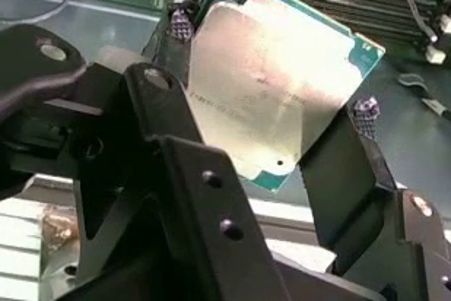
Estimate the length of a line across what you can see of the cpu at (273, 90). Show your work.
Physical size ≈ 4.2 cm
Endpoints: (190, 43), (330, 122)
Size in pixels = sqrt((330 - 190)^2 + (122 - 43)^2) = 161 px
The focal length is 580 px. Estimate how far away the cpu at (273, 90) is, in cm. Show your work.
Distance from the camera = focal length * physical size / size in pixels = 580 * 4.2 / 161 = 15.1 cm
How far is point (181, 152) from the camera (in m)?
0.091
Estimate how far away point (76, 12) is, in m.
0.319
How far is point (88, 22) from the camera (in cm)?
31.4
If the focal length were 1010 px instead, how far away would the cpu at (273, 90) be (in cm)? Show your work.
Distance from the camera = focal length * physical size / size in pixels = 1010 * 4.2 / 161 = 26.3 cm
